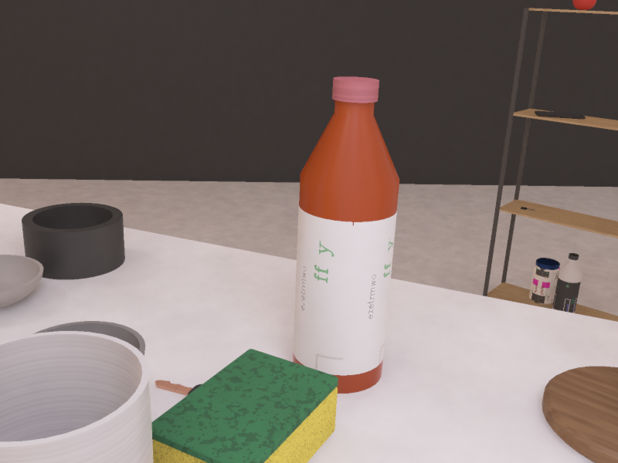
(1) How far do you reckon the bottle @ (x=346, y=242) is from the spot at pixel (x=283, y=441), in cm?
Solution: Roughly 13.5cm
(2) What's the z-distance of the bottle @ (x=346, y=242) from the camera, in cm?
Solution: Roughly 43.2cm
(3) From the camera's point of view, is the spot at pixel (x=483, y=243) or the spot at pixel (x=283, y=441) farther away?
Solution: The spot at pixel (x=483, y=243)
